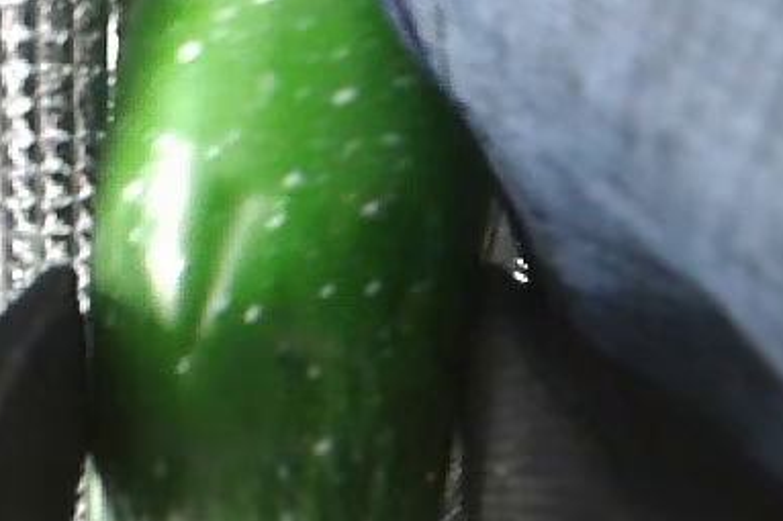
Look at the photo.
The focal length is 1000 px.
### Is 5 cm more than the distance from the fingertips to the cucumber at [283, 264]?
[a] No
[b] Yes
b

